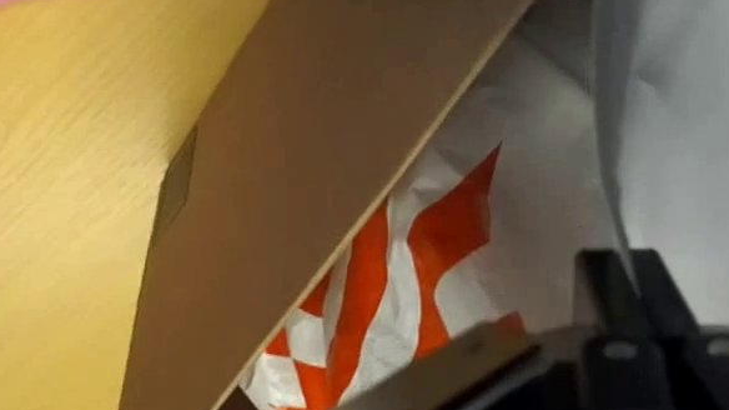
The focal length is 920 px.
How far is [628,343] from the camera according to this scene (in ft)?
0.396

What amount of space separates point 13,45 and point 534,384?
0.462 metres

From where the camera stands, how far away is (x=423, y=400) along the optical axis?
0.111 metres

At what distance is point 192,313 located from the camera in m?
0.392

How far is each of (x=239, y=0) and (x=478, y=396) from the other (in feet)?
1.404

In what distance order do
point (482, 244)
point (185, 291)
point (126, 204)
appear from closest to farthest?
point (482, 244), point (185, 291), point (126, 204)

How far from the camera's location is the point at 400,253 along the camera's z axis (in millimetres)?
317

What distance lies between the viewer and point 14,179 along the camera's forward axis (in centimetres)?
56.4

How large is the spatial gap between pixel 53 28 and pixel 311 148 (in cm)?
23.2

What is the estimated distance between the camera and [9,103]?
0.536m

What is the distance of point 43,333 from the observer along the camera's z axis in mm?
634

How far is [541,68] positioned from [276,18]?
204mm

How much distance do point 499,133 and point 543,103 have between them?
0.018 m

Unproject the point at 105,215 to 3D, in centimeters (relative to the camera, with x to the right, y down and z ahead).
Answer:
(-15.7, 0.7, 58.4)

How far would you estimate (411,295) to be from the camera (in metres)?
0.312

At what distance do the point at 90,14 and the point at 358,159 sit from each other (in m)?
0.266

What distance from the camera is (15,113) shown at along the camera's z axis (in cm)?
54.0

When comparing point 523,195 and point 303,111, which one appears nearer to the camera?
point 523,195

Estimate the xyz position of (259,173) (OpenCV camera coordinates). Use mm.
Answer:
(-44, -13, 395)

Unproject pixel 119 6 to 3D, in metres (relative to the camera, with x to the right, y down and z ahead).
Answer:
(-0.129, -0.105, 0.508)

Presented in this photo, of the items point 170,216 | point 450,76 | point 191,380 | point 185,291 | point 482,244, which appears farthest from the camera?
point 170,216

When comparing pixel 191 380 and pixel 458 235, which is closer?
pixel 458 235
